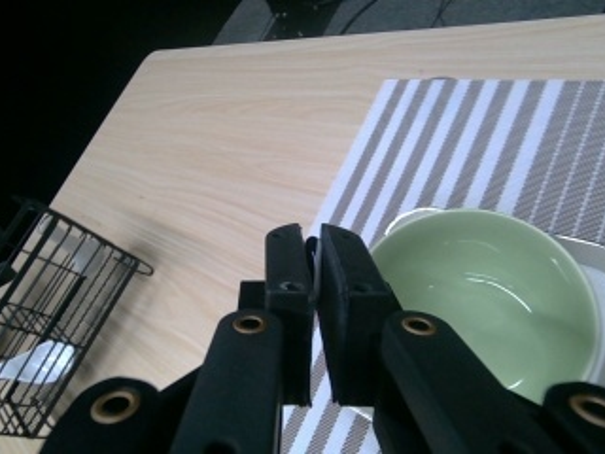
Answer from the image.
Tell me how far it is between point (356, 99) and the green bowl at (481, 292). Approx. 23.5 cm.
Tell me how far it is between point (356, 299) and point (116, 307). Approx. 44.4 cm.
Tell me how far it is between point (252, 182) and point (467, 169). Approx. 21.1 cm.
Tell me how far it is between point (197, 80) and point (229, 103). Approx. 10.5 cm.
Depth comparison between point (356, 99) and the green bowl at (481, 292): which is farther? Point (356, 99).
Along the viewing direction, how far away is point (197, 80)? Approx. 59.0 cm.
